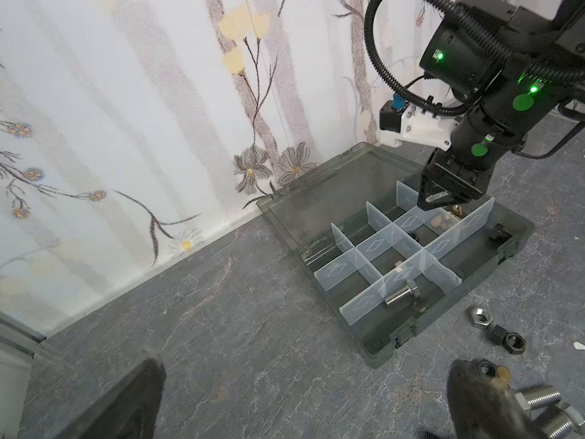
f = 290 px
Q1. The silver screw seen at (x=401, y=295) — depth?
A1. The silver screw seen at (x=401, y=295) sits 400 millimetres from the camera.

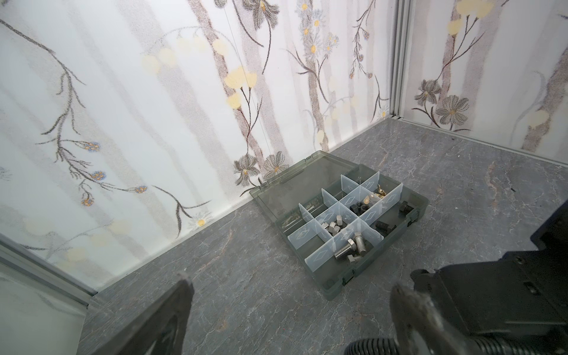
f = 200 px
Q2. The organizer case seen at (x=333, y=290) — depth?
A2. The organizer case seen at (x=333, y=290) sits 338 millimetres from the camera.

